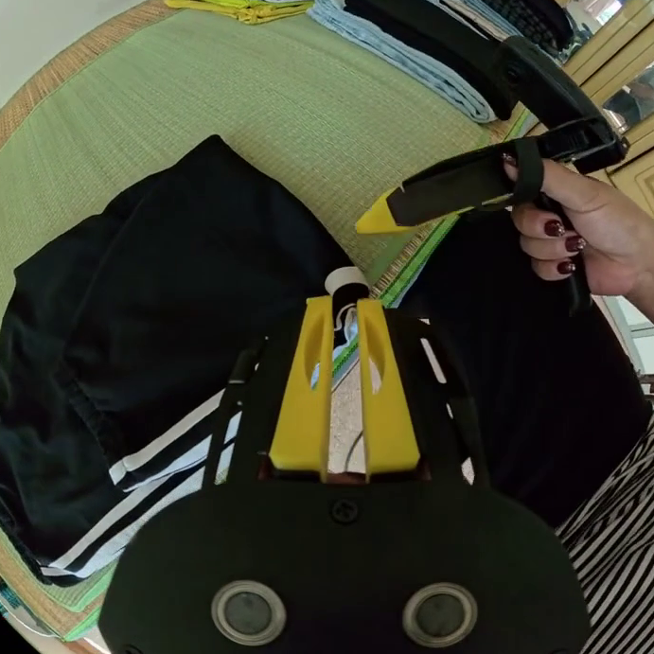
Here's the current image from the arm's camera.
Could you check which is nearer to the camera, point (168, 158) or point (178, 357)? point (178, 357)
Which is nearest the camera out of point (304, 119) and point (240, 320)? point (240, 320)
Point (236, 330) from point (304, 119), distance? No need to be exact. 29 cm
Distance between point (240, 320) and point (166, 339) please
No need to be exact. 8 cm
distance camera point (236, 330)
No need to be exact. 24 cm
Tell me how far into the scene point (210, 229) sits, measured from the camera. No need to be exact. 24 cm
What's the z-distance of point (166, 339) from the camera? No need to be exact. 23 cm
